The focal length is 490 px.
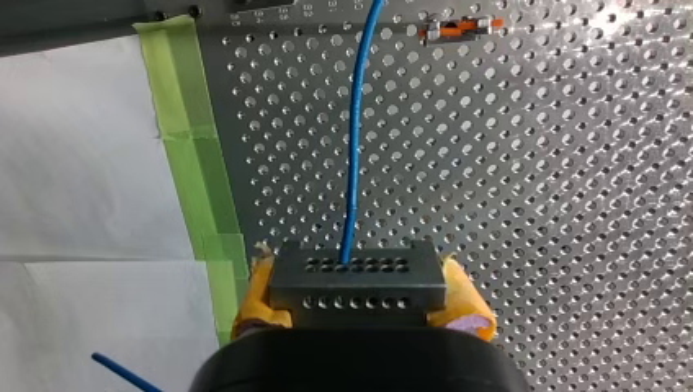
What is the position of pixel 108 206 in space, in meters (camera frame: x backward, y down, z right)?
(-0.471, -0.003, -0.229)

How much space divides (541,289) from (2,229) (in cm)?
53.4

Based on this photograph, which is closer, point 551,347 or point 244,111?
point 244,111

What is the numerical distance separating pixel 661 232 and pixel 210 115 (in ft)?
1.330

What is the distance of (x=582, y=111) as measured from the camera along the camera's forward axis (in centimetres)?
40.1

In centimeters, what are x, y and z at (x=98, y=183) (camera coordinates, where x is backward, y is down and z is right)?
(-46.4, -2.4, -23.4)

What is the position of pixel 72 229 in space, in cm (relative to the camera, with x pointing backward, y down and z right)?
(-48.6, 1.9, -27.1)

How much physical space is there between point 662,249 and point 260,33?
1.287 feet

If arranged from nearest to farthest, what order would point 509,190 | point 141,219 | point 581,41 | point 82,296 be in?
point 581,41 → point 509,190 → point 141,219 → point 82,296

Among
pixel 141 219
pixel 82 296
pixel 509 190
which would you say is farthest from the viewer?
pixel 82 296

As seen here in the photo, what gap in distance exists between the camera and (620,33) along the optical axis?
0.379 meters

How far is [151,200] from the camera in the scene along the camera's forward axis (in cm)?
46.3

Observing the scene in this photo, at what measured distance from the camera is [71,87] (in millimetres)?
433

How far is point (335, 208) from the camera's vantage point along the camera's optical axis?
45.1cm

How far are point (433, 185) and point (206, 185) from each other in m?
0.207

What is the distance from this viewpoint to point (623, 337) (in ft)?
1.534

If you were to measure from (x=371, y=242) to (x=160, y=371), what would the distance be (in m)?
0.282

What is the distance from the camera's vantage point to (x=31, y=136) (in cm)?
45.3

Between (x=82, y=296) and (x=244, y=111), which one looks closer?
(x=244, y=111)

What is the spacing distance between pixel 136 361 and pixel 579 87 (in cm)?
51.4

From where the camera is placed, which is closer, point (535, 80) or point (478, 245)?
point (535, 80)

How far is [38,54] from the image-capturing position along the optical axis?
425 mm

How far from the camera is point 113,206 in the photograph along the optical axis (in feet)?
1.543
